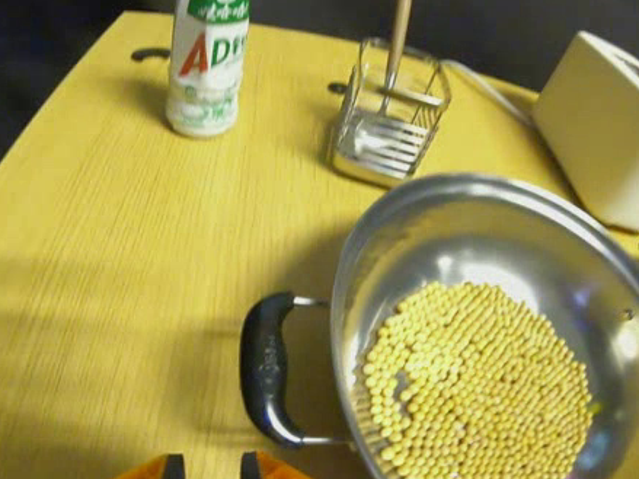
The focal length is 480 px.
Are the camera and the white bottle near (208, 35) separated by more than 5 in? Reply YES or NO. YES.
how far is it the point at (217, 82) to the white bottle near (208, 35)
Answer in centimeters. 4.6 cm
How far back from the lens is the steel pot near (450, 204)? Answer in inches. Close to 12.2 in.
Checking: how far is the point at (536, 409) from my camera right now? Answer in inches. Around 11.1 in.
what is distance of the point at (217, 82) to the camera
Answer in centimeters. Close to 33.6 cm.
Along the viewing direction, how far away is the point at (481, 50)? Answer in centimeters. 68.9 cm or so.
